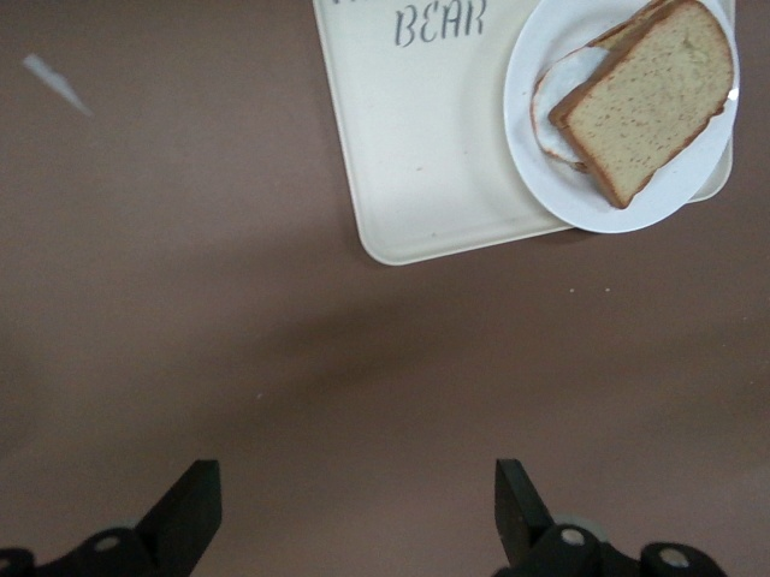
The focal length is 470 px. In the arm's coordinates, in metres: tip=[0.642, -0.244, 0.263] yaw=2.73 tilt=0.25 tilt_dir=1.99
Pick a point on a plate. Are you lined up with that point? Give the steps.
Plate: pixel (560, 27)
Spot straight below the gripper: (322, 290)
Offset right in the picture: about 0.214 m
Offset up in the picture: about 0.222 m
Picture right, in the arm's axes = (cos(yaw), sin(yaw)) = (cos(2.73), sin(2.73)) = (-0.916, 0.400)
Picture up, in the arm's axes = (-sin(yaw), cos(yaw)) = (-0.400, -0.916)
Move = offset right * picture right + offset up * picture up = 0.214 * (-0.916, 0.400) + 0.222 * (-0.400, -0.916) = (-0.285, -0.118) m
Target = tip + move = (0.642, -0.244) + (-0.285, -0.118) = (0.357, -0.362) m
Length of the move = sqrt((-0.285)^2 + (-0.118)^2) = 0.308 m
Lined up (within 0.02 m)? 0.308 >= 0.02, so no
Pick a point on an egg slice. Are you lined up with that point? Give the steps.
Egg slice: pixel (570, 71)
Spot straight below the gripper: (322, 290)
Offset right in the picture: about 0.223 m
Offset up in the picture: about 0.186 m
Picture right, in the arm's axes = (cos(yaw), sin(yaw)) = (cos(2.73), sin(2.73)) = (-0.916, 0.400)
Picture up, in the arm's axes = (-sin(yaw), cos(yaw)) = (-0.400, -0.916)
Move = offset right * picture right + offset up * picture up = 0.223 * (-0.916, 0.400) + 0.186 * (-0.400, -0.916) = (-0.279, -0.081) m
Target = tip + move = (0.642, -0.244) + (-0.279, -0.081) = (0.363, -0.325) m
Length of the move = sqrt((-0.279)^2 + (-0.081)^2) = 0.291 m
Lined up (within 0.02 m)? 0.291 >= 0.02, so no
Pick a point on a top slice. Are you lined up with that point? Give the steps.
Top slice: pixel (653, 95)
Spot straight below the gripper: (322, 290)
Offset right in the picture: about 0.280 m
Offset up in the picture: about 0.161 m
Picture right, in the arm's axes = (cos(yaw), sin(yaw)) = (cos(2.73), sin(2.73)) = (-0.916, 0.400)
Picture up, in the arm's axes = (-sin(yaw), cos(yaw)) = (-0.400, -0.916)
Move = offset right * picture right + offset up * picture up = 0.280 * (-0.916, 0.400) + 0.161 * (-0.400, -0.916) = (-0.321, -0.035) m
Target = tip + move = (0.642, -0.244) + (-0.321, -0.035) = (0.321, -0.279) m
Length of the move = sqrt((-0.321)^2 + (-0.035)^2) = 0.323 m
Lined up (within 0.02 m)? 0.323 >= 0.02, so no
